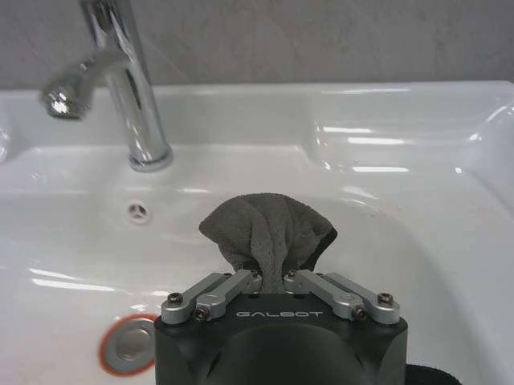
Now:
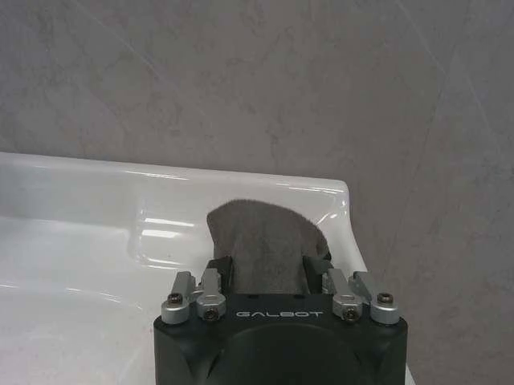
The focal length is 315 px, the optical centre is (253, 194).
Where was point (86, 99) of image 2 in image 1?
[262, 22]
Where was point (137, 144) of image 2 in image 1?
[305, 65]
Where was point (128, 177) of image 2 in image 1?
[303, 96]
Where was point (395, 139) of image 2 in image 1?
out of view
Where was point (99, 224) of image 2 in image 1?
[273, 143]
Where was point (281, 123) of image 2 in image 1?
[451, 26]
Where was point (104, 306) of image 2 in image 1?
[320, 203]
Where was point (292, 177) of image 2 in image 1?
[456, 82]
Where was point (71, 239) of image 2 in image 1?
[254, 157]
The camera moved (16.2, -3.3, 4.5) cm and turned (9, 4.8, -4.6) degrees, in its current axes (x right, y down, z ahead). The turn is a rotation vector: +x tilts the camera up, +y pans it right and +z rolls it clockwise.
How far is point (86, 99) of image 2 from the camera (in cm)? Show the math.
Match in image 1: (262, 22)
Lens distortion: small
With the camera's turn undone = (262, 22) rotated by (-9, -4.8, 4.6) degrees = (247, 82)
Shift in x = 247 − 86 = 161 px
Pixels from centre = 247 − 253 = -6 px
Depth = (focal length × move right − pixels from centre × move ahead) ÷ shift = (315 × 16.2 − (-6) × 4.5) ÷ 161 = (5103 − (-27)) ÷ 161 = 5130 ÷ 161 = 31.9 cm
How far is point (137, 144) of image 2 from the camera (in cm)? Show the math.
Match in image 1: (305, 65)
Lens distortion: small
With the camera's turn undone = (305, 65) rotated by (-9, -4.8, 4.6) degrees = (284, 124)
Shift in x = 284 − 137 = 147 px
Pixels from centre = 284 − 253 = 31 px
Depth = (focal length × move right − pixels from centre × move ahead) ÷ shift = (315 × 16.2 − 31 × 4.5) ÷ 147 = (5103 − 139.5) ÷ 147 = 4963.5 ÷ 147 = 33.8 cm
